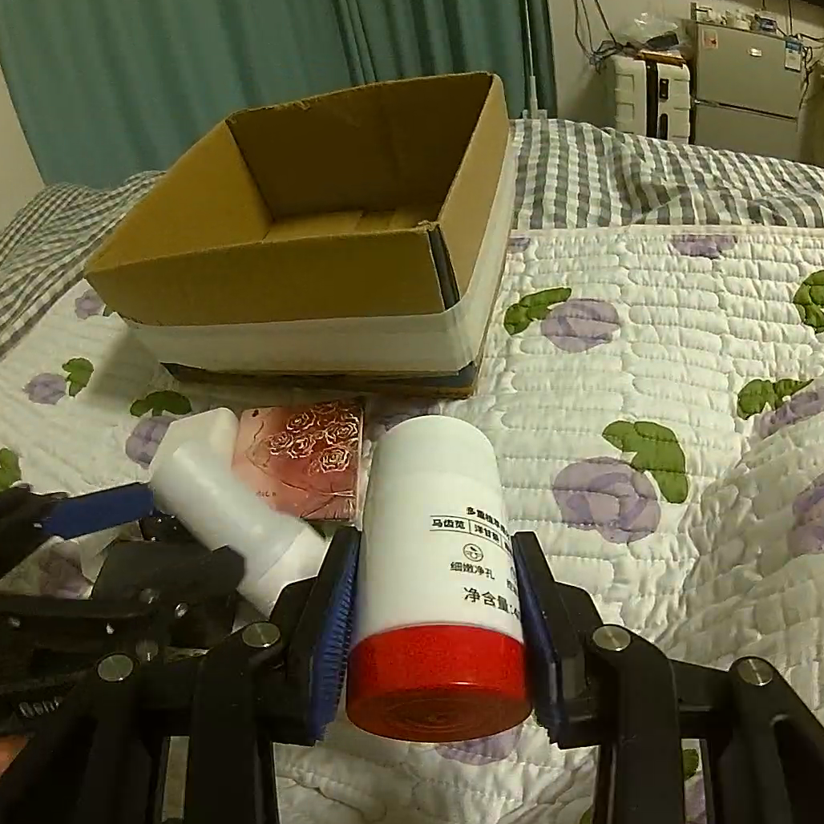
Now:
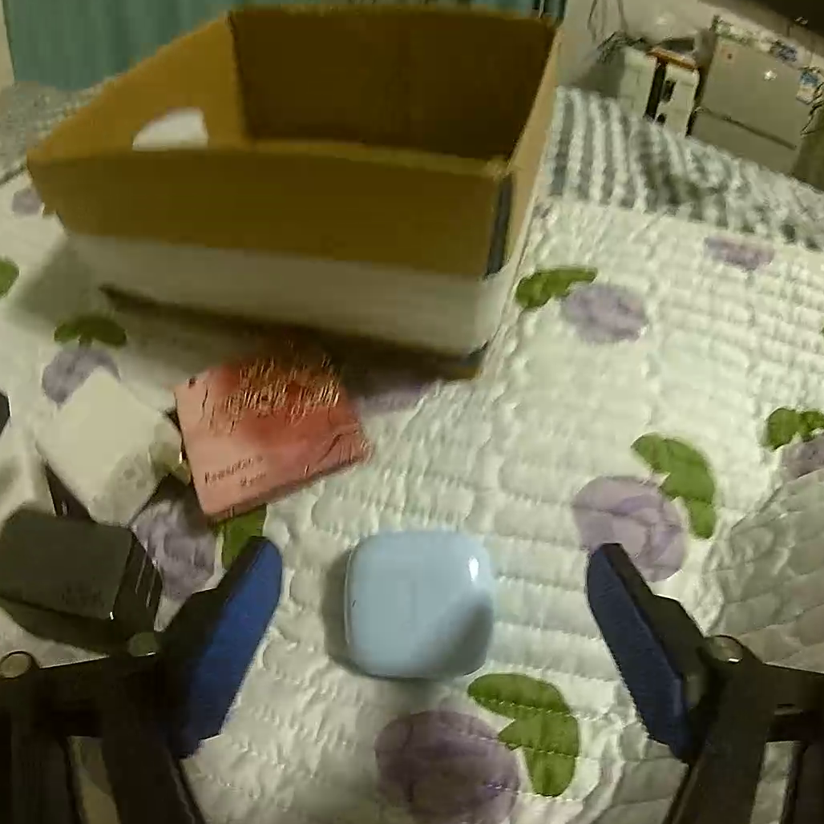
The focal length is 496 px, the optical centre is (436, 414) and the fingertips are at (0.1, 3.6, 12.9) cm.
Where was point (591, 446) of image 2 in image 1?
[568, 437]
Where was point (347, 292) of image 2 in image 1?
[348, 342]
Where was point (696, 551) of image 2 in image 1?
[669, 514]
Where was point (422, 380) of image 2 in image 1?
[429, 403]
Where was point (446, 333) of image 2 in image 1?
[431, 361]
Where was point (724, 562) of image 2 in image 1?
[697, 520]
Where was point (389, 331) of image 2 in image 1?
[386, 367]
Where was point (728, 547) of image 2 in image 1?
[700, 507]
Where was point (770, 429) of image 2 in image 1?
[743, 400]
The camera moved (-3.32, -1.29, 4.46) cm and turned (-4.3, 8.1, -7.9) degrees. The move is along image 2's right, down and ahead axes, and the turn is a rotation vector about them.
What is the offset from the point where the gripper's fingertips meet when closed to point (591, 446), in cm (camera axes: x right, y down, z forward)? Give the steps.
Same point in image 1: (568, 437)
Lens distortion: small
With the camera's turn undone = (568, 437) rotated by (4.3, -8.1, 7.9) degrees = (493, 412)
Parallax in x = 493 - 591 = -98 px
Pixels from centre = 493 - 436 = 57 px
Depth = (focal length * move right - pixels from centre * move ahead) / parallax = (496 * (-3.32) - 57 * 4.46) / (-98) = (-1646.72 - 254.22) / (-98) = -1900.94 / (-98) = 19.4 cm
Right of the camera ~ 6.3 cm
Down from the camera ~ 1.3 cm
From the fingertips = (right, down, depth) - fingertips = (6.3, 1.3, 19.4) - (0.1, 3.6, 12.9) = (6.2, -2.3, 6.5) cm
Between the fingers? no
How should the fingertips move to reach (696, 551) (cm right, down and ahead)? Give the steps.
Same point in image 1: (669, 514)
Lens distortion: too large to triangulate
Depth by eye ~ 16.8 cm
Right of the camera ~ 10.1 cm
Down from the camera ~ 5.3 cm
From the fingertips = (right, down, depth) - fingertips = (10.1, 5.3, 16.8) - (0.1, 3.6, 12.9) = (10.0, 1.7, 3.9) cm
Between the fingers? no
